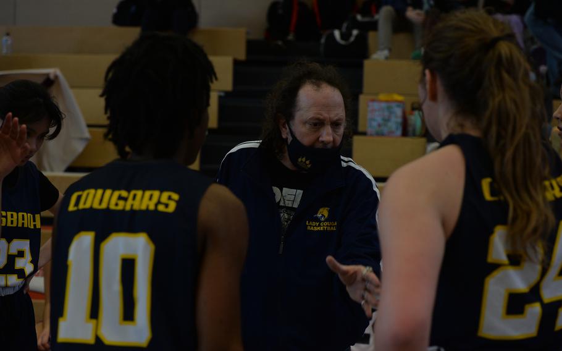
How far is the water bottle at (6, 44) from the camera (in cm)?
1453.3
